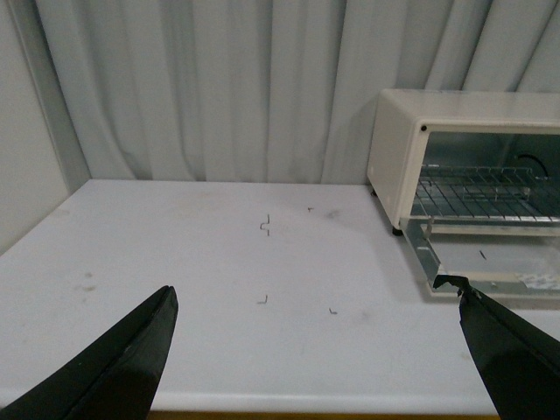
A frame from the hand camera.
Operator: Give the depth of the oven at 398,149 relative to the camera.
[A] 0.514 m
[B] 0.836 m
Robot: [A]
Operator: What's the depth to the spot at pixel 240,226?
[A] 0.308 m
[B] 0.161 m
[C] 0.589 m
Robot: [C]
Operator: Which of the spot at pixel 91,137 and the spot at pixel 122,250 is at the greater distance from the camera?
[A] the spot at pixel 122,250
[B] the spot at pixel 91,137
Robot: [B]
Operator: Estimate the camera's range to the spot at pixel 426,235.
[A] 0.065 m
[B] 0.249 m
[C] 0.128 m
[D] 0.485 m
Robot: [D]
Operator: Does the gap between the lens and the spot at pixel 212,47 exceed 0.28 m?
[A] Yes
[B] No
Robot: [A]
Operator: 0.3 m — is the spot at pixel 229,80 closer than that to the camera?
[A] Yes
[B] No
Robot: [B]
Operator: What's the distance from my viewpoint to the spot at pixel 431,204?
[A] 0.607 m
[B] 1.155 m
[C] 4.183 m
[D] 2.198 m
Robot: [A]
